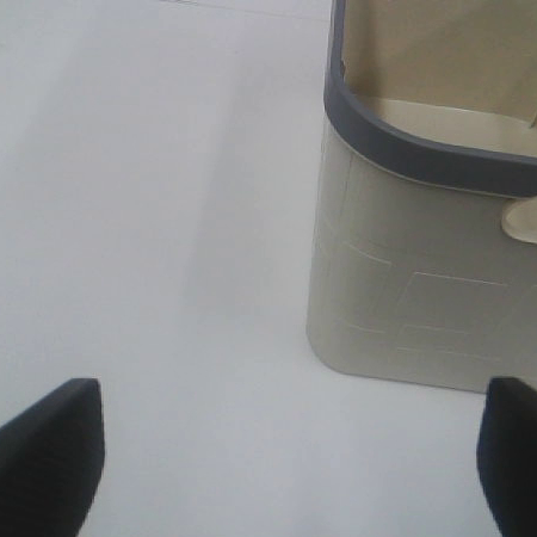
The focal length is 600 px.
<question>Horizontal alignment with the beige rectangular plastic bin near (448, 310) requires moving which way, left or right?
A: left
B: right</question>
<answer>B</answer>
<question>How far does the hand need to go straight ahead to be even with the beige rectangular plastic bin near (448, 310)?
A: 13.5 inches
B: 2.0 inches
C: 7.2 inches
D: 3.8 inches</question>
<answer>C</answer>
